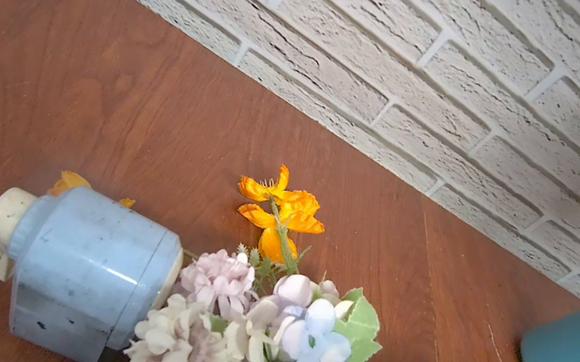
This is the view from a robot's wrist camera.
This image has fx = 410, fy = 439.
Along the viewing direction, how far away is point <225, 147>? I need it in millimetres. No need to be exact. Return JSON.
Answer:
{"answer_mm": 409}
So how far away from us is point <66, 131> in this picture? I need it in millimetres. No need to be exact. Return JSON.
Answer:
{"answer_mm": 331}
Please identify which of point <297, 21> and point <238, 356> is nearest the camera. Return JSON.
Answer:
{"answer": "point <238, 356>"}
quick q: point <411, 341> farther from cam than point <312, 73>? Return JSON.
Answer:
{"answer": false}
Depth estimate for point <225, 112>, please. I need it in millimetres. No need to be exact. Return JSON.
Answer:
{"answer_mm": 440}
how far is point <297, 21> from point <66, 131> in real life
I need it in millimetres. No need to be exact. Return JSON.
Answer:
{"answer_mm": 270}
